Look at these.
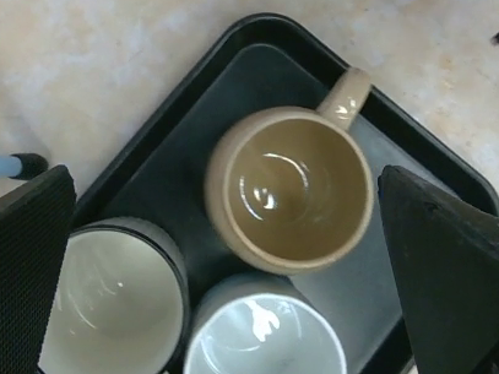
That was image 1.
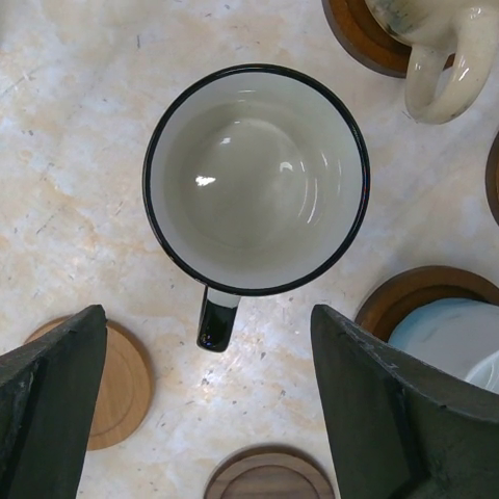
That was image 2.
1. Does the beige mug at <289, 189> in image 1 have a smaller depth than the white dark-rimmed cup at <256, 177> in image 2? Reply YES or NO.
NO
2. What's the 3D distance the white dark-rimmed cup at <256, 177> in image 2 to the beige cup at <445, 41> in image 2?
11.7 centimeters
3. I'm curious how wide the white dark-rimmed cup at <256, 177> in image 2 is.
9.0 centimeters
